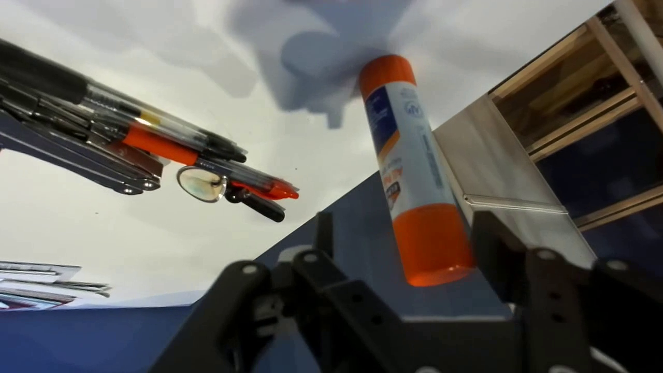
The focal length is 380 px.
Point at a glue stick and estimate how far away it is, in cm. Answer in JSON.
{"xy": [414, 149], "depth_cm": 15.1}
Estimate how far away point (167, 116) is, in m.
0.19
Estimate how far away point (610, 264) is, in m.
0.11
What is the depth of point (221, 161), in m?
0.22
